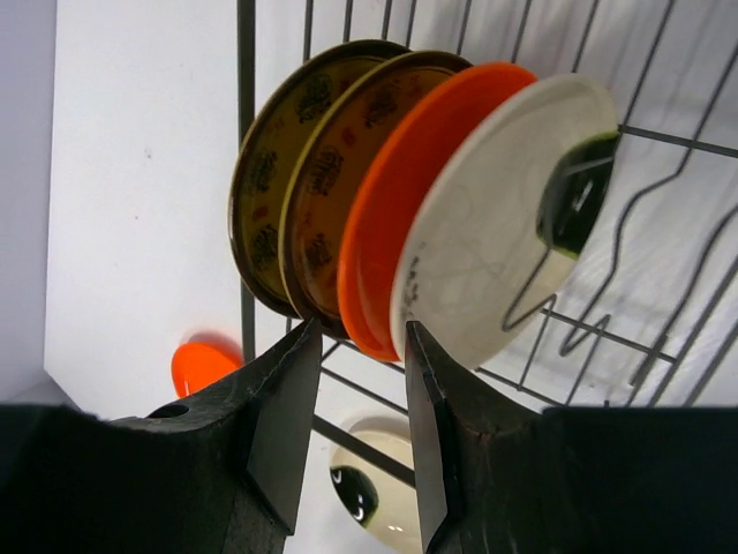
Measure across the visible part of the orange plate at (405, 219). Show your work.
True size ≈ 12.1 cm
Edges: (349, 334), (480, 66)
Apparent size = √((480 − 349)² + (334 − 66)²) = 298 px
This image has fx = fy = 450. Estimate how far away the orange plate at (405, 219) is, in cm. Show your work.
Distance = focal length × true size ÷ apparent size = 450 × 12.1 ÷ 298 = 18.3 cm
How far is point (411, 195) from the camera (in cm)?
17.8
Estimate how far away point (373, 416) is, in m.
0.411
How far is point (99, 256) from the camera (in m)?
0.557
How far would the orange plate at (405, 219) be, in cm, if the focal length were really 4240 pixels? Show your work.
Distance = focal length × true size ÷ apparent size = 4240 × 12.1 ÷ 298 = 172.2 cm
